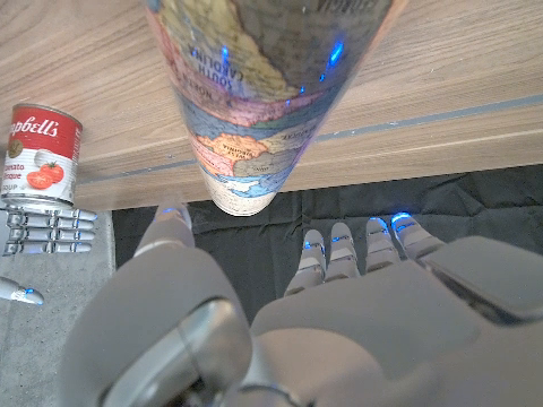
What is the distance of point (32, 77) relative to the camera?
0.244m

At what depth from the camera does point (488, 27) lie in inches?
8.14

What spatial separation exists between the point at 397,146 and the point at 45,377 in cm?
113.8

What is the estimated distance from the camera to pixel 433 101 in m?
0.296

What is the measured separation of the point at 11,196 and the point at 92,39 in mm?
187

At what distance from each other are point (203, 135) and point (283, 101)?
0.066 m

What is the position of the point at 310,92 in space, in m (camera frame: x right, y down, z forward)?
(0.016, -0.042, 0.106)

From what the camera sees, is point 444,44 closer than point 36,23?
No

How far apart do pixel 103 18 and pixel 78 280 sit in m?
0.966

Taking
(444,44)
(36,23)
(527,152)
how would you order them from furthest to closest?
(527,152) > (444,44) > (36,23)

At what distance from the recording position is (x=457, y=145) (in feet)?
1.341

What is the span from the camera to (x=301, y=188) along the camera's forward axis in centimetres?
62.7

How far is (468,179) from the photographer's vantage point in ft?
1.943

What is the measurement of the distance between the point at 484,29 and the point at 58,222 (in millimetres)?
592

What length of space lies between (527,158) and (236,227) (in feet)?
2.244

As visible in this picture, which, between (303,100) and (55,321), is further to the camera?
(55,321)

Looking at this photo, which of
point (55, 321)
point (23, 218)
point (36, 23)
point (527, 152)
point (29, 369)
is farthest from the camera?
point (55, 321)

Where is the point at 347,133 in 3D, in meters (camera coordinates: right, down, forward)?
(0.110, -0.091, 0.369)

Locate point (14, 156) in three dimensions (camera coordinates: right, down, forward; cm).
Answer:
(-28.2, -4.7, 27.1)

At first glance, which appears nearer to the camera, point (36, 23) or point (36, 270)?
point (36, 23)

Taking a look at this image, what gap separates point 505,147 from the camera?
0.420 metres

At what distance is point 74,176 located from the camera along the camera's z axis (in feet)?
1.022

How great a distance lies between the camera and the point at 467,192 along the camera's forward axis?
1.944ft
